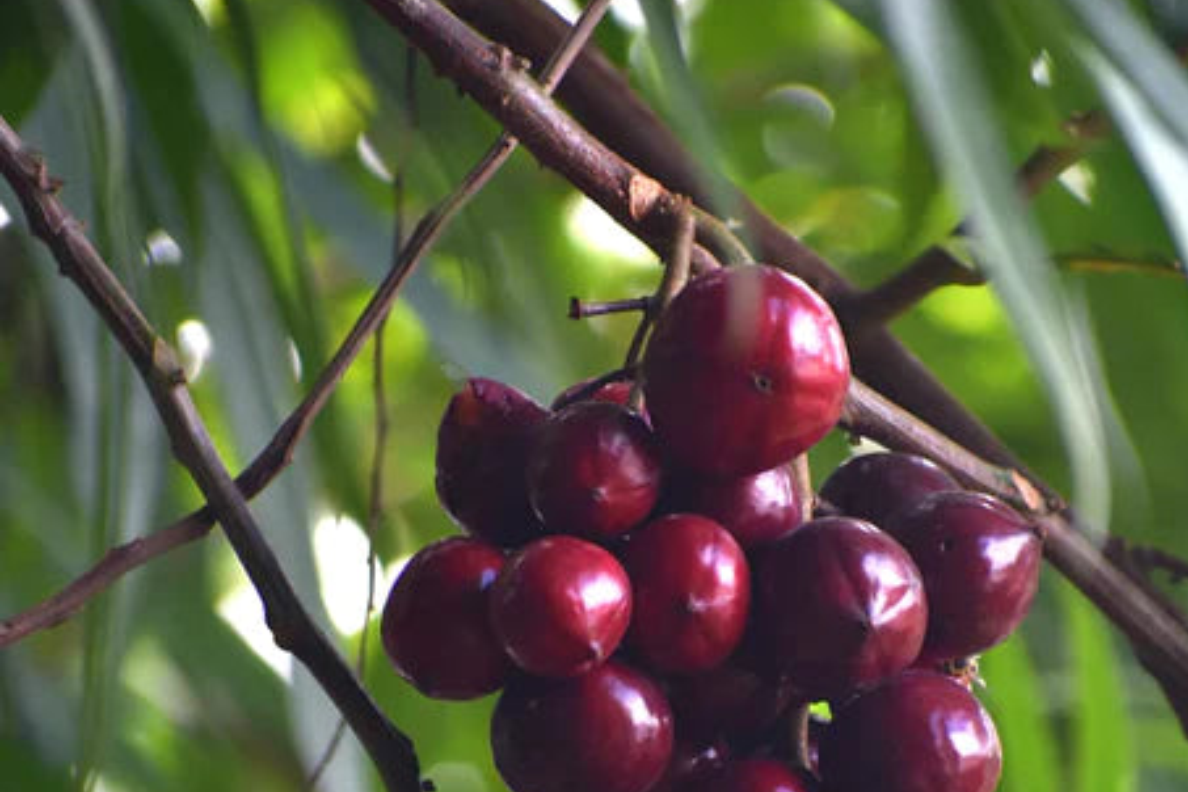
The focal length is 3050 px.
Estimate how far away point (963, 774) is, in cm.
37.8
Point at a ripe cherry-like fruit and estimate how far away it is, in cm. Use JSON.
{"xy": [743, 371], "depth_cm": 35.3}
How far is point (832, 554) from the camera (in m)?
0.368
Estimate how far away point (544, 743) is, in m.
0.371
